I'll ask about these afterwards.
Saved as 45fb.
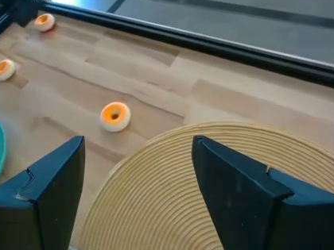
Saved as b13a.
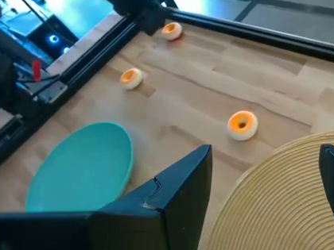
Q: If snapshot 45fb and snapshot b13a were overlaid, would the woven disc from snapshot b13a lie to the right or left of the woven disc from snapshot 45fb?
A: right
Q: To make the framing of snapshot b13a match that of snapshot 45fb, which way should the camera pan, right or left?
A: right
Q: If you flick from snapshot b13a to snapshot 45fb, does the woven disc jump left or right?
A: left
